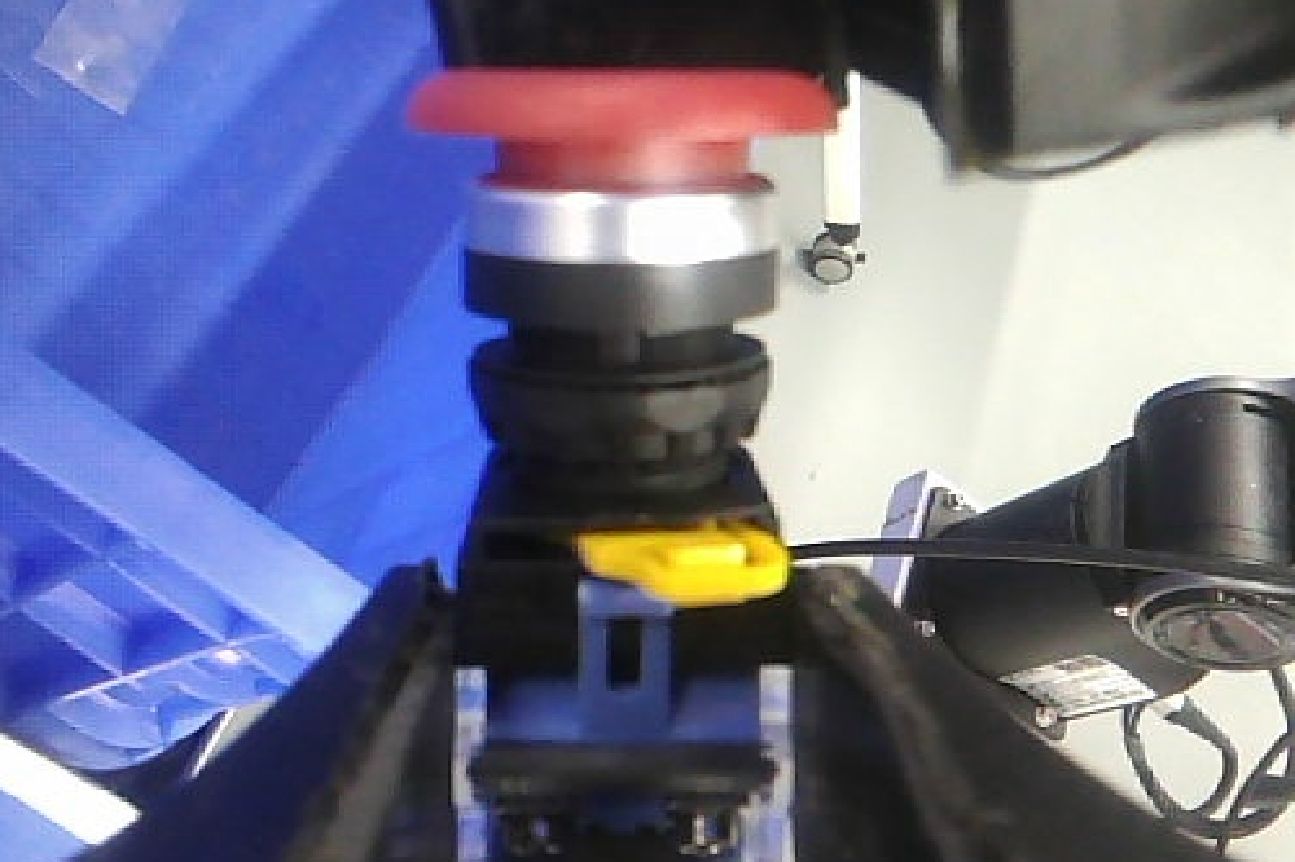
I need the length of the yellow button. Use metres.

0.018 m

